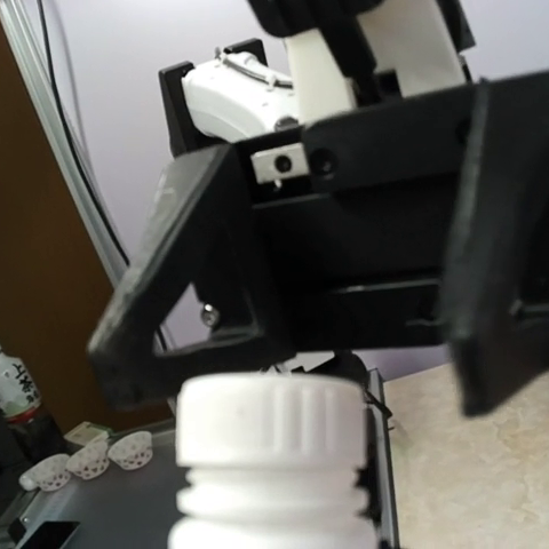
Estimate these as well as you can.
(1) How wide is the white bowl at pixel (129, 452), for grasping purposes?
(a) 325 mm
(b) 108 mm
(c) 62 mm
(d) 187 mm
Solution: c
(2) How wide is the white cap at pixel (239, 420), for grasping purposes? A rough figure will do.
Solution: 12 mm
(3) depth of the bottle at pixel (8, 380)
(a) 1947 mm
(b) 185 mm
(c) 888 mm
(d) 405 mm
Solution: c
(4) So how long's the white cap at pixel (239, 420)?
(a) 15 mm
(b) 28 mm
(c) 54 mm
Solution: b
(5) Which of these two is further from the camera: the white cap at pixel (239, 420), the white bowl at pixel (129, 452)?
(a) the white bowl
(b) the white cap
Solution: a
